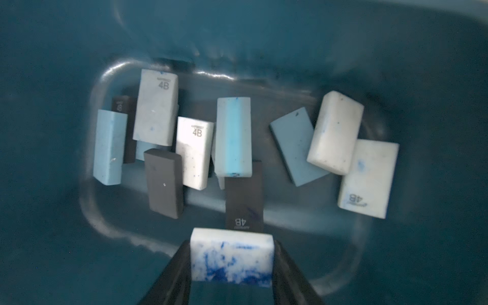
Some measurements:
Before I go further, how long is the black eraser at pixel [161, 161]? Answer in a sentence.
Along its longest axis, the black eraser at pixel [161, 161] measures 2 inches.
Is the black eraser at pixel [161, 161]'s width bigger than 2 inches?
no
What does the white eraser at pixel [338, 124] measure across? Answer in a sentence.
The white eraser at pixel [338, 124] has a width of 1 inch.
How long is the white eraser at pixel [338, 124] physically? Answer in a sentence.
A ruler laid along the white eraser at pixel [338, 124] would read about 2 inches.
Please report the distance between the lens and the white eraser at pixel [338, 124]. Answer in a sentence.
The range from the camera to the white eraser at pixel [338, 124] is 4 inches.
